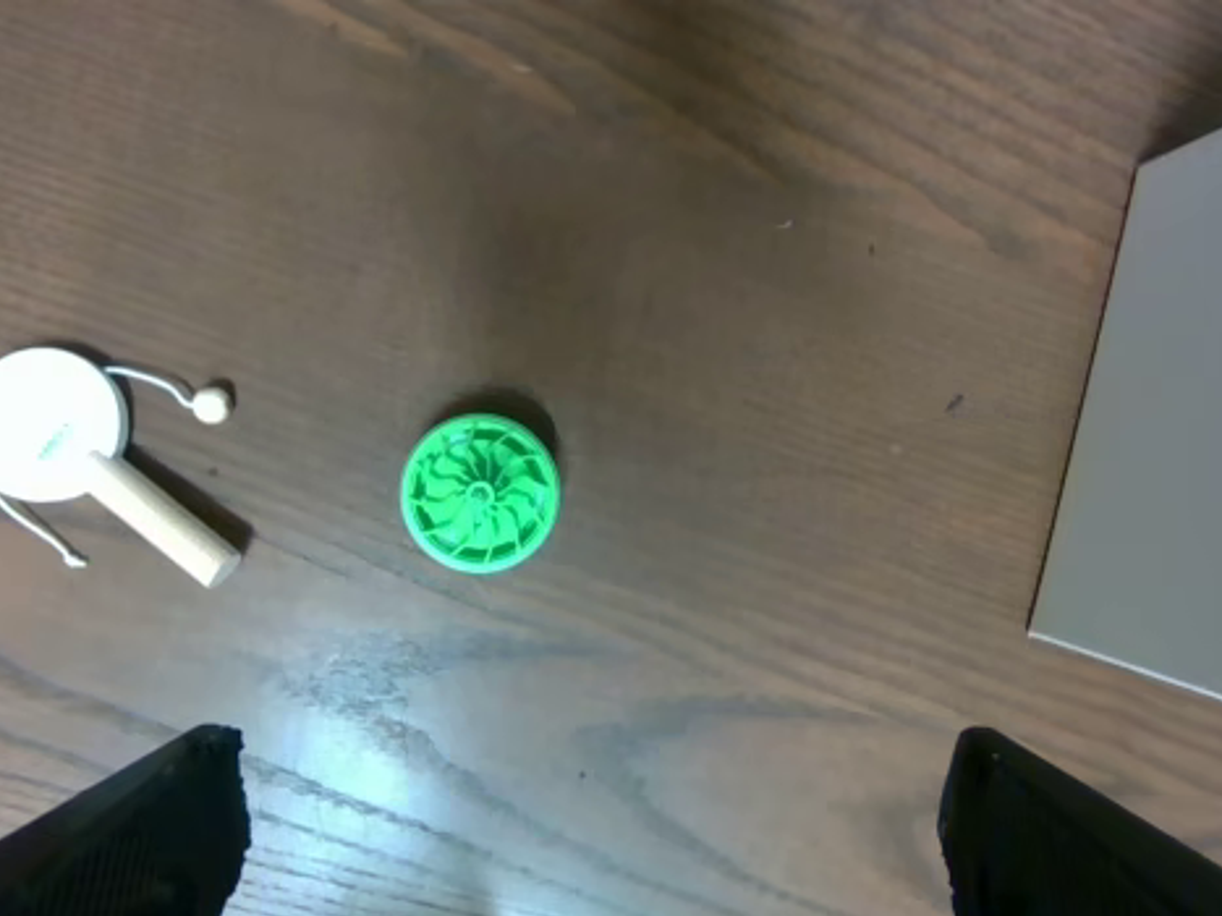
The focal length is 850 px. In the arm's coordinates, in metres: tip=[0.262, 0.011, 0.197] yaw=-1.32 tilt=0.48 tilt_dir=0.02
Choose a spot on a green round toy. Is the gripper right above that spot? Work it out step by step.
Green round toy: at (480, 480)
Where the gripper would land: (508, 572)
Gap right in the picture ~ -0.010 m
Gap up in the picture ~ 0.033 m
Picture right, in the arm's axes = (cos(yaw), sin(yaw)) = (cos(-1.32), sin(-1.32)) = (0.248, -0.969)
Picture up, in the arm's axes = (-sin(yaw), cos(yaw)) = (0.969, 0.248)
Move = gap right * picture right + gap up * picture up = -0.010 * (0.248, -0.969) + 0.033 * (0.969, 0.248) = (0.029, 0.018) m
Target = tip + move = (0.262, 0.011) + (0.029, 0.018) = (0.291, 0.029) m
Distance to move = sqrt(0.029**2 + 0.018**2) = 0.034 m
Lined up (within 0.02 m)? 0.034 >= 0.02, so no
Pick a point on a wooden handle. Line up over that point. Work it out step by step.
Wooden handle: at (119, 485)
Where the gripper would land: (508, 572)
Gap right in the picture ~ -0.128 m
Gap up in the picture ~ 0.030 m
Picture right, in the arm's axes = (cos(yaw), sin(yaw)) = (cos(-1.32), sin(-1.32)) = (0.248, -0.969)
Picture up, in the arm's axes = (-sin(yaw), cos(yaw)) = (0.969, 0.248)
Move = gap right * picture right + gap up * picture up = -0.128 * (0.248, -0.969) + 0.030 * (0.969, 0.248) = (-0.003, 0.131) m
Target = tip + move = (0.262, 0.011) + (-0.003, 0.131) = (0.259, 0.142) m
Distance to move = sqrt((-0.003)**2 + 0.131**2) = 0.131 m
Lined up before moving (within 0.02 m)? 0.131 >= 0.02, so no
